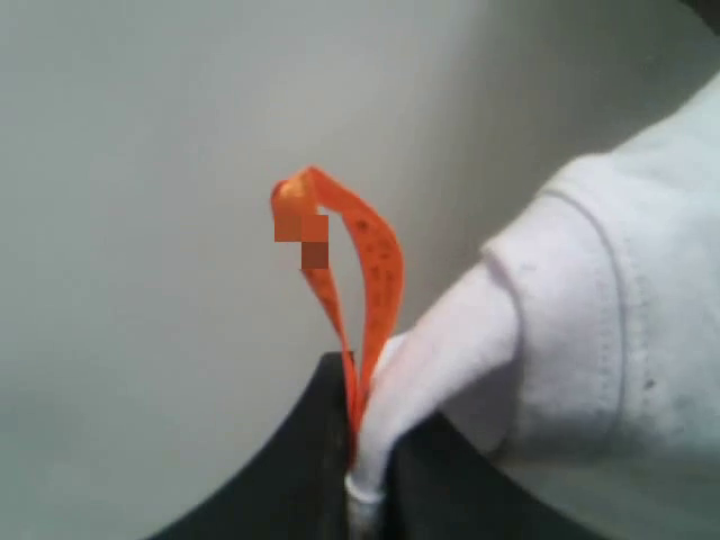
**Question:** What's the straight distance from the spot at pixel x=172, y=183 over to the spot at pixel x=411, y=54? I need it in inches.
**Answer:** Approx. 9.4 in

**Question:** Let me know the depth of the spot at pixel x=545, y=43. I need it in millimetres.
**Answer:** Approx. 509 mm

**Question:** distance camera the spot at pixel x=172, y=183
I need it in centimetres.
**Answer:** Approx. 49.5 cm

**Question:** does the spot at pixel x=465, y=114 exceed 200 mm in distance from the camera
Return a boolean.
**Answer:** True

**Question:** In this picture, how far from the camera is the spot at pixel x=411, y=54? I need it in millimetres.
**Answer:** Approx. 488 mm

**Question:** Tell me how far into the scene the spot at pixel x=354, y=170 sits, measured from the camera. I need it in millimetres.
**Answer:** Approx. 533 mm

